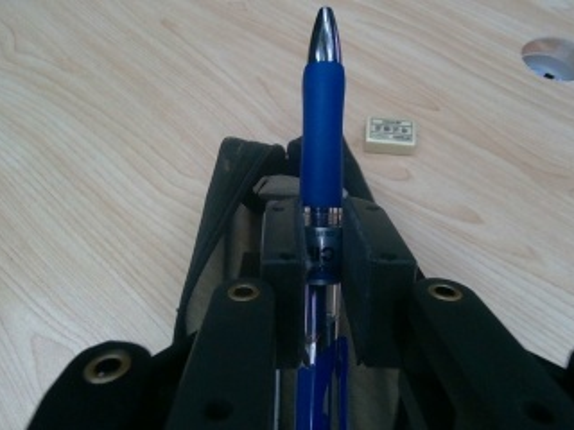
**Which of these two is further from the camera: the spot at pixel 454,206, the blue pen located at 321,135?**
the spot at pixel 454,206

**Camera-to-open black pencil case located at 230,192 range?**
17.3 cm

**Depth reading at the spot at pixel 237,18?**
34.0 cm

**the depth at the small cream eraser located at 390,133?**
25.7 cm

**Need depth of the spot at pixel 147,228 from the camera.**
24.4 cm

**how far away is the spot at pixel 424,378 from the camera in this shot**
6.9 cm

